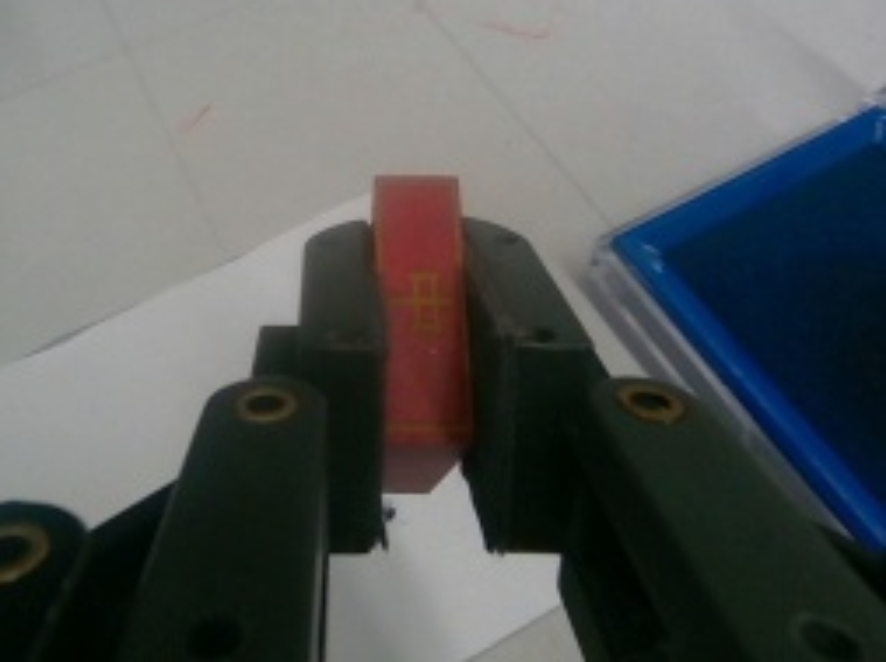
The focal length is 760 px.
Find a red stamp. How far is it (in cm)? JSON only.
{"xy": [425, 331], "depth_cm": 9.0}
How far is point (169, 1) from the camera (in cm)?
25.7
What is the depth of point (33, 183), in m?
0.220
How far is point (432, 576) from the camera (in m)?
0.154
